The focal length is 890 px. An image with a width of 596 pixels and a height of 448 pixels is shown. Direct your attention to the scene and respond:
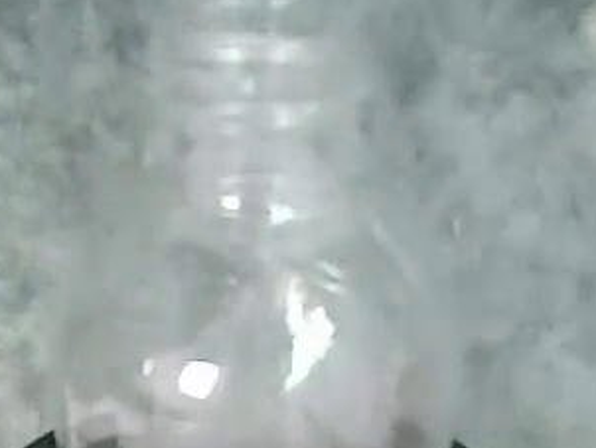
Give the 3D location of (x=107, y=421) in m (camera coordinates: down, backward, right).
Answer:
(0.029, -0.127, -0.028)

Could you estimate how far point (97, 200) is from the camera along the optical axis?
115 millimetres

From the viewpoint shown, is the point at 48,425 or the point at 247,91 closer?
the point at 247,91

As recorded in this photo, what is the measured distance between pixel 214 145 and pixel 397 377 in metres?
0.04

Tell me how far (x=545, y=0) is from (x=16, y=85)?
6.1 cm

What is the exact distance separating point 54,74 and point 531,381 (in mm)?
73

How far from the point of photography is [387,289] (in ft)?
0.37

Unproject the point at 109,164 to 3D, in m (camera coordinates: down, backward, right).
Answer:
(-0.007, -0.112, -0.024)

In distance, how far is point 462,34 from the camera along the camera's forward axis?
3.90 inches

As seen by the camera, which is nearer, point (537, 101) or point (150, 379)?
point (537, 101)

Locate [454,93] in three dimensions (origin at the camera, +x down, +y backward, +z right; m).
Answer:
(-0.014, -0.102, 0.017)

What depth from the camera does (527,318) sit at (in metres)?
0.12

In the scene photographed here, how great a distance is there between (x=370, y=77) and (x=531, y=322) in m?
0.04

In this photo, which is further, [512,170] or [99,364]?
[99,364]

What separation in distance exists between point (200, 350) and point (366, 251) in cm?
2.7

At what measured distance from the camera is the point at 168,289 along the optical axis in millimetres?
119

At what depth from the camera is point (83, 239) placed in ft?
0.39

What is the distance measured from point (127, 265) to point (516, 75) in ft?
0.18

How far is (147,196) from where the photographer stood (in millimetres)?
114

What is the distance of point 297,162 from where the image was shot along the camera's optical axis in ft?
0.36

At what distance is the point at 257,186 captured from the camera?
0.360ft
